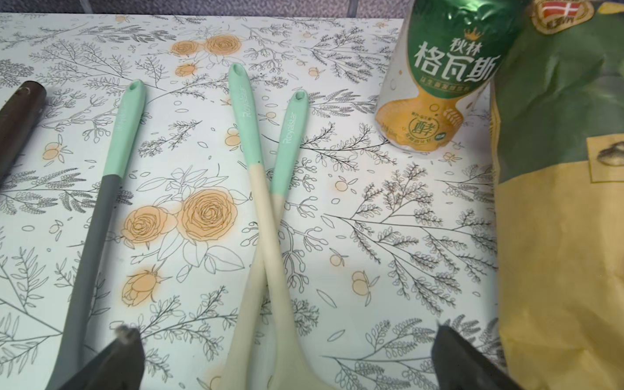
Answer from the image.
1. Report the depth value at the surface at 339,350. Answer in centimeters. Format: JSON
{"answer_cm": 16.3}
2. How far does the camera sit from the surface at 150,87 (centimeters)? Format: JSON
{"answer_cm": 25.8}
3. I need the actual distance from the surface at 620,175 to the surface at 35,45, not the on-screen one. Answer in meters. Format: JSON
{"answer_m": 0.476}
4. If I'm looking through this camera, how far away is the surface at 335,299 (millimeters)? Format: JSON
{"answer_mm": 176}
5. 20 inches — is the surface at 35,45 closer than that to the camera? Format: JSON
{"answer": true}
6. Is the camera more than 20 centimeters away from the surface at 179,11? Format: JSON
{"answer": true}
